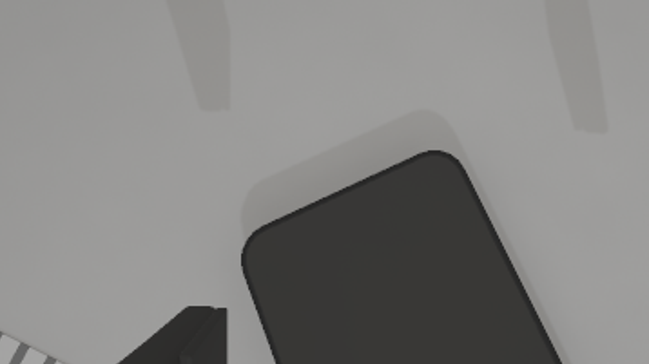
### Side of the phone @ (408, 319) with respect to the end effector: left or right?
left

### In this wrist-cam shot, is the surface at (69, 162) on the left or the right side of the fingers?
left

